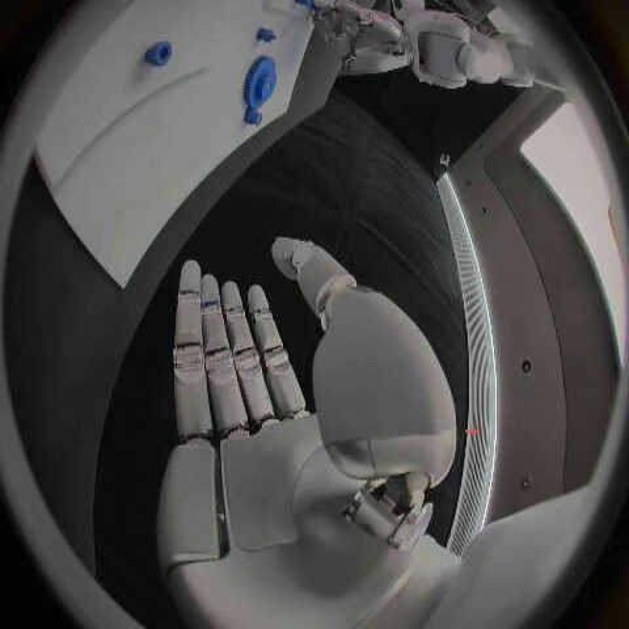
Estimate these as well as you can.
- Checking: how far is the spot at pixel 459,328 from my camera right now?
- 120.0 centimeters
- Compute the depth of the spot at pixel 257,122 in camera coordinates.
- 18.7 centimeters
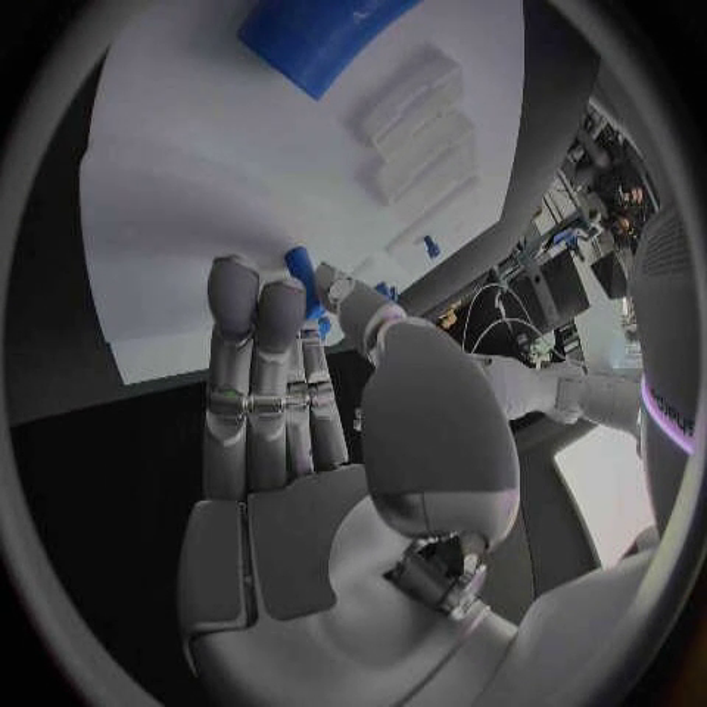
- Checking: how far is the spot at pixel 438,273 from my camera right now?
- 35.9 centimeters
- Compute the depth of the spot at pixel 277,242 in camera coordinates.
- 12.2 centimeters
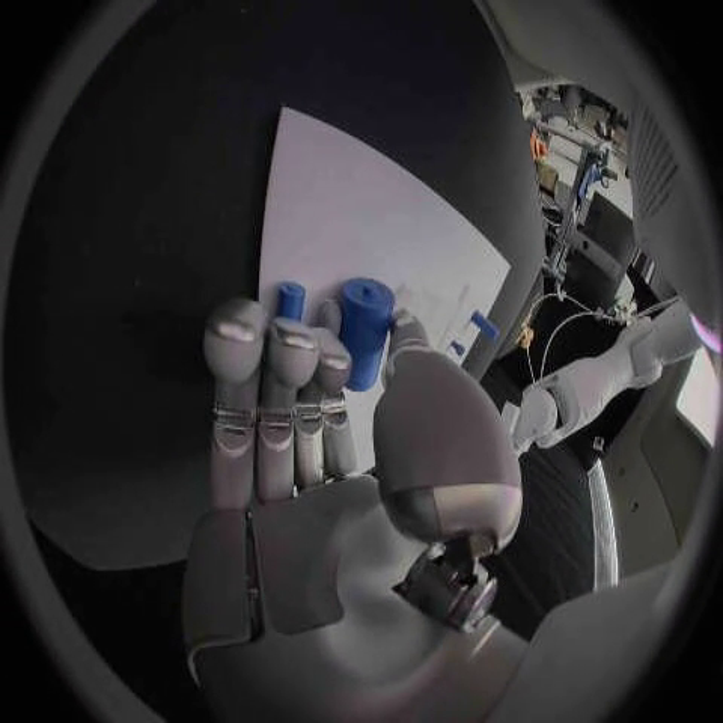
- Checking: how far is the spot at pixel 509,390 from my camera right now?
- 193.0 centimeters
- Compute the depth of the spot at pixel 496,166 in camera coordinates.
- 14.9 centimeters
